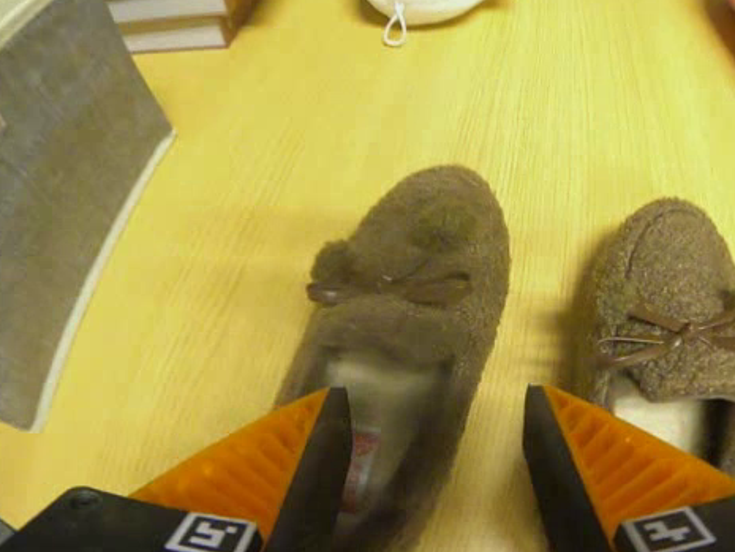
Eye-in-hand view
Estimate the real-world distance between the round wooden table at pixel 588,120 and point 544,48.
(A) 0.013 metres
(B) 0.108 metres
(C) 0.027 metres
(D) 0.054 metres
B
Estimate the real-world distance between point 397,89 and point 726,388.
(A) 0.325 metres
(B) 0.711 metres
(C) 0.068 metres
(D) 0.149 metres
A
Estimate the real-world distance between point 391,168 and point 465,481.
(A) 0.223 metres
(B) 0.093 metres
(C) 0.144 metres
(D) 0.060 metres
A
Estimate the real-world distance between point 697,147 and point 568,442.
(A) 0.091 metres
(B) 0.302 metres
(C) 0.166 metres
B
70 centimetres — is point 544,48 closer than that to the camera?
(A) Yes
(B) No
A
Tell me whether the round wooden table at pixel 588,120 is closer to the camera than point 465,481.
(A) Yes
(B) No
B
